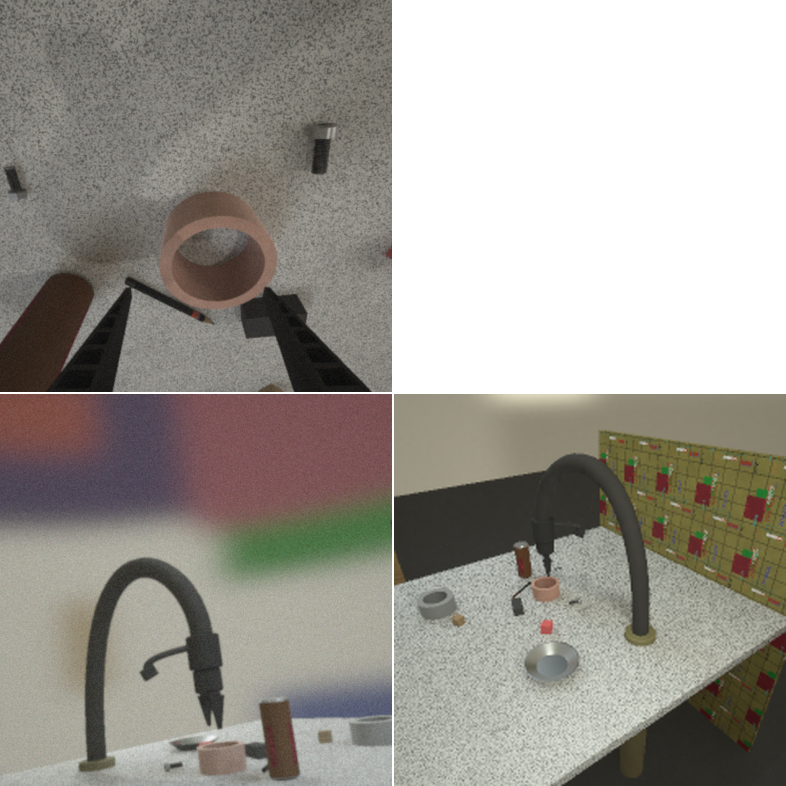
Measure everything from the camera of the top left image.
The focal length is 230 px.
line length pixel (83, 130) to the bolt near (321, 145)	19.0 cm
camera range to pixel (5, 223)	21.1 cm
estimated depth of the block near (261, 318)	24.2 cm
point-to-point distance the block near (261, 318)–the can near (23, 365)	21.2 cm
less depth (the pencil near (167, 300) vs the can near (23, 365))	the can
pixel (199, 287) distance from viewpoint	21.1 cm
